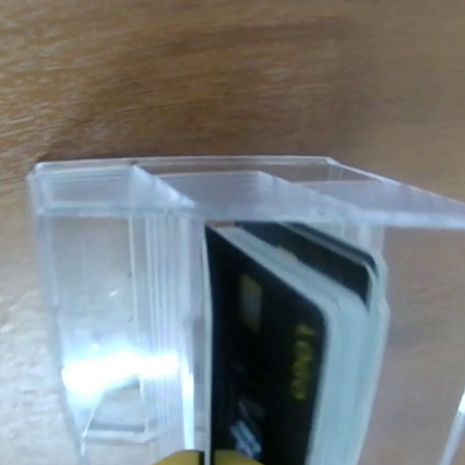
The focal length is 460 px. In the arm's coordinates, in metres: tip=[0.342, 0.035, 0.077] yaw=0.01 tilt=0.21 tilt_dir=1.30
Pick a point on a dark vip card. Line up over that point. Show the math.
Dark vip card: at (270, 330)
Spot straight below the gripper: (214, 320)
Offset right in the picture ≈ 0.008 m
Offset up in the picture ≈ 0.027 m (measured in the arm's xy plane; from this camera angle, the point appears below the landing spot)
Picture right, in the arm's axes = (cos(yaw), sin(yaw)) = (cos(0.01), sin(0.01)) = (1.000, 0.010)
Picture up, in the arm's axes = (-sin(yaw), cos(yaw)) = (-0.010, 1.000)
Move = offset right × picture right + offset up × picture up = 0.008 × (1.000, 0.010) + 0.027 × (-0.010, 1.000) = (0.008, 0.027) m
Target = tip + move = (0.342, 0.035) + (0.008, 0.027) = (0.350, 0.062) m
Distance to move = √(0.008² + 0.027²) = 0.028 m
Lined up before the move (within 0.02 m)? 0.028 ≥ 0.02, so no
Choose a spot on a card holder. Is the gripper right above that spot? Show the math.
Card holder: at (121, 224)
Spot straight below the gripper: (214, 320)
Offset right in the picture ≈ -0.029 m
Offset up in the picture ≈ 0.035 m
Picture right, in the arm's axes = (cos(yaw), sin(yaw)) = (cos(0.01), sin(0.01)) = (1.000, 0.010)
Picture up, in the arm's axes = (-sin(yaw), cos(yaw)) = (-0.010, 1.000)
Move = offset right × picture right + offset up × picture up = -0.029 × (1.000, 0.010) + 0.035 × (-0.010, 1.000) = (-0.029, 0.035) m
Target = tip + move = (0.342, 0.035) + (-0.029, 0.035) = (0.313, 0.070) m
Distance to move = √((-0.029)² + 0.035²) = 0.045 m
Lined up (within 0.02 m)? 0.045 ≥ 0.02, so no
